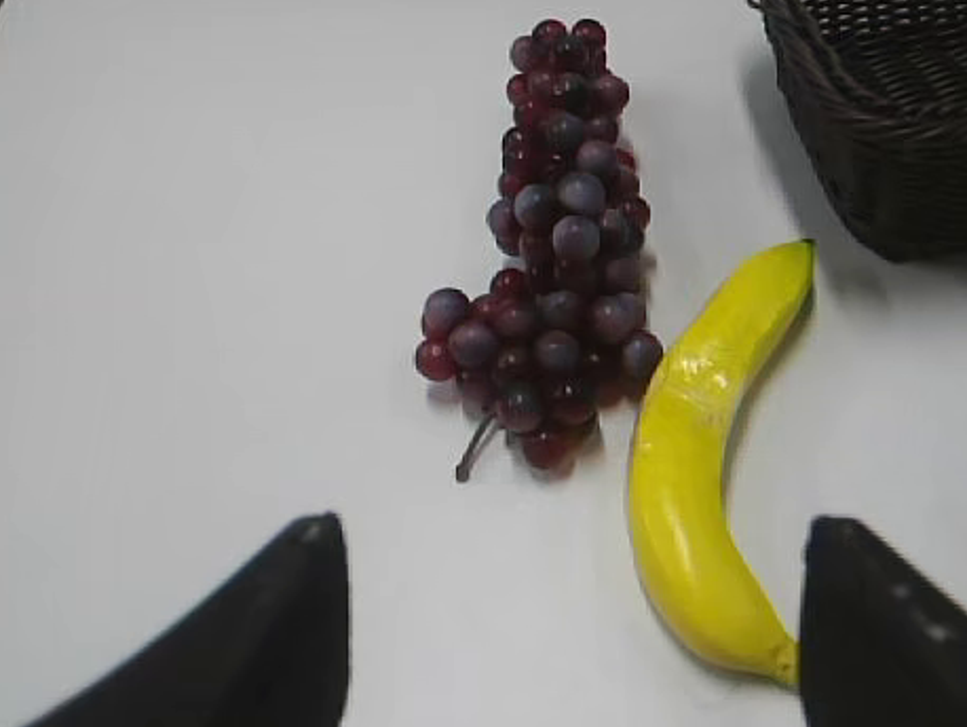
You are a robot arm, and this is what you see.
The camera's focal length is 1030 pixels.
In a copy of this image mirrored left-to-right, is the grape @ (554,261) to the right or left of the banana @ (702,474)?
Answer: right
Where would you grab the banana @ (702,474), its left or right side, to pull it out toward the nearest side edge of the image?
Answer: right
